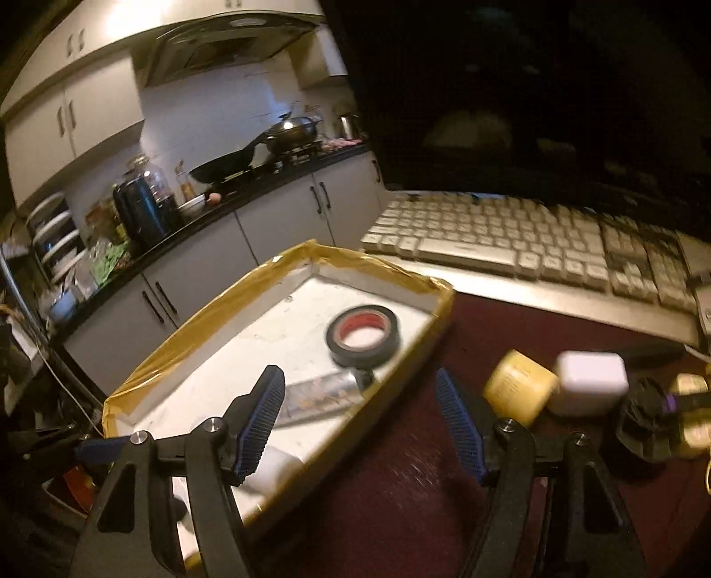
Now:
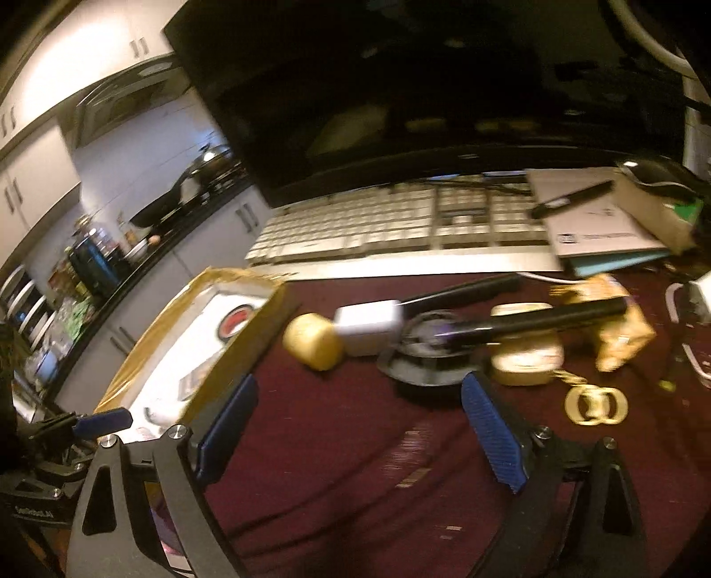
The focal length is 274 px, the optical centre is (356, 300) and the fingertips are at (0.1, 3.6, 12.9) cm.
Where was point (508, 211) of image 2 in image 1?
[667, 273]
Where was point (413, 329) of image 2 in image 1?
[636, 395]
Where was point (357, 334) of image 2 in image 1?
[588, 393]
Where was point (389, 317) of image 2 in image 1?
[621, 378]
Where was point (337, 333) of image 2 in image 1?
[566, 389]
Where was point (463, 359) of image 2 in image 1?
[669, 432]
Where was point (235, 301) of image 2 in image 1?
[351, 295]
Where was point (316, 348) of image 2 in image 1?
[541, 405]
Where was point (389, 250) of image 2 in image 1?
[562, 283]
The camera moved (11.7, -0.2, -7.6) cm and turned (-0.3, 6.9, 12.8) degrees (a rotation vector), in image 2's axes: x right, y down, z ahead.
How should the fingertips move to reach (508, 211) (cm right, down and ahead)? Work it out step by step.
In image 1: (667, 273)
Lens distortion: too large to triangulate
Estimated depth ≈ 23.9 cm
Right of the camera ≈ 15.5 cm
Down from the camera ≈ -9.1 cm
Offset = (right, down, depth) − fingertips = (15.5, -9.1, 23.9) − (0.1, 3.6, 12.9) = (15.4, -12.7, 11.0) cm
Between the fingers? no
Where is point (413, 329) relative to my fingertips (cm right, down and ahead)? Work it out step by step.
In image 1: (636, 395)
Lens distortion: too large to triangulate
Estimated depth ≈ 18.2 cm
Right of the camera = (x − centre x) × depth ÷ focal length = (413 − 356) × 18.2 ÷ 274 = 3.8 cm
Down from the camera = (y − centre y) × depth ÷ focal length = (329 − 300) × 18.2 ÷ 274 = 1.9 cm
Offset = (right, down, depth) − fingertips = (3.8, 1.9, 18.2) − (0.1, 3.6, 12.9) = (3.7, -1.7, 5.3) cm
Between the fingers? no
